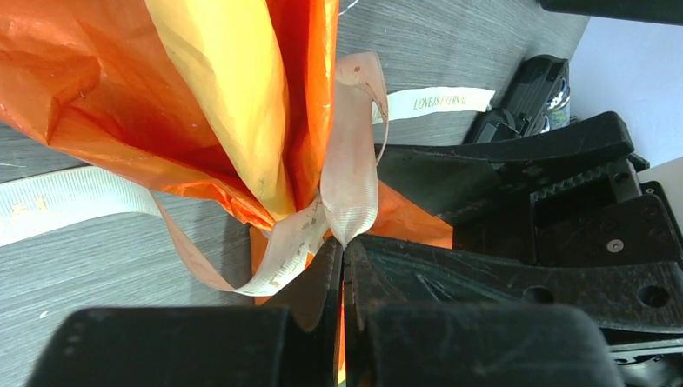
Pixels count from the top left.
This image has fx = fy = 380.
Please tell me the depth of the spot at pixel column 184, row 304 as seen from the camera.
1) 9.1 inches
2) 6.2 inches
1
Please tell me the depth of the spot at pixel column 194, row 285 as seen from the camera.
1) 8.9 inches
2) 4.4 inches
1
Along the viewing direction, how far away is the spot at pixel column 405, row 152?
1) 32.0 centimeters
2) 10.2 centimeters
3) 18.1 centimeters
3
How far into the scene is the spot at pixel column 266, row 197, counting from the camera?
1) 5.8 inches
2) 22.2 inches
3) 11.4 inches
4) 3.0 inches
1
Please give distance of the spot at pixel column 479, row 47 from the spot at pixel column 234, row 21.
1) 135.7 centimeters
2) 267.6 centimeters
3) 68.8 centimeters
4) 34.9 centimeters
4
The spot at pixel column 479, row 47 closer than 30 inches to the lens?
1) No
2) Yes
2
